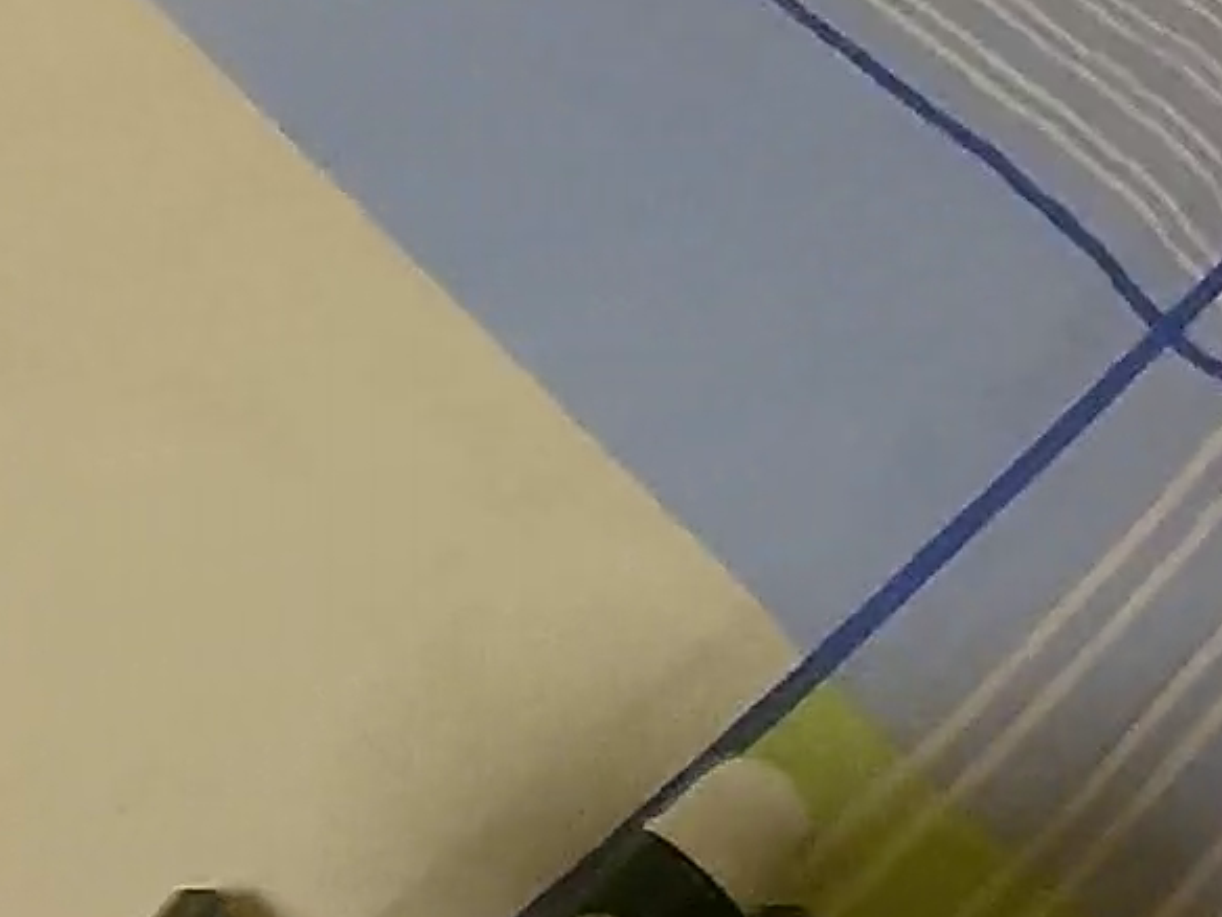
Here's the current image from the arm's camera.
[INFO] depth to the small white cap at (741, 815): 17.1cm
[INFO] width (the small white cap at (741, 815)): 1.5cm
